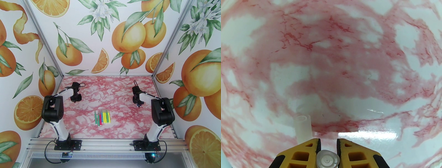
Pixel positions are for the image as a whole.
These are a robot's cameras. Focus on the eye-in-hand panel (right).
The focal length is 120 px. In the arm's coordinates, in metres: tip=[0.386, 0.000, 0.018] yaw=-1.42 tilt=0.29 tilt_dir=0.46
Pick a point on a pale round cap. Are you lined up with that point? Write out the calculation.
Pale round cap: pixel (328, 159)
Where the gripper would land: (332, 134)
Gap right in the image ≈ -0.001 m
Gap up in the image ≈ 0.008 m (measured in the arm's xy plane; from this camera angle, the point appears below the landing spot)
Image right, in the arm's axes = (cos(yaw), sin(yaw)) = (cos(-1.42), sin(-1.42)) = (0.150, -0.989)
Image up, in the arm's axes = (-sin(yaw), cos(yaw)) = (0.989, 0.150)
Move = gap right * image right + gap up * image up = -0.001 * (0.150, -0.989) + 0.008 * (0.989, 0.150) = (0.008, 0.002) m
New position = tip + move = (0.386, 0.000) + (0.008, 0.002) = (0.394, 0.002) m
Distance to move = sqrt(0.008^2 + 0.002^2) = 0.008 m
Lined up (within 0.02 m)? 0.008 < 0.02, so yes
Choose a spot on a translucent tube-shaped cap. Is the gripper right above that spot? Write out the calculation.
Translucent tube-shaped cap: pixel (303, 128)
Where the gripper would land: (332, 134)
Gap right in the image ≈ -0.027 m
Gap up in the image ≈ 0.006 m
Image right, in the arm's axes = (cos(yaw), sin(yaw)) = (cos(-1.42), sin(-1.42)) = (0.150, -0.989)
Image up, in the arm's axes = (-sin(yaw), cos(yaw)) = (0.989, 0.150)
Move = gap right * image right + gap up * image up = -0.027 * (0.150, -0.989) + 0.006 * (0.989, 0.150) = (0.002, 0.028) m
New position = tip + move = (0.386, 0.000) + (0.002, 0.028) = (0.388, 0.028) m
Distance to move = sqrt(0.002^2 + 0.028^2) = 0.028 m
Lined up (within 0.02 m)? 0.028 >= 0.02, so no
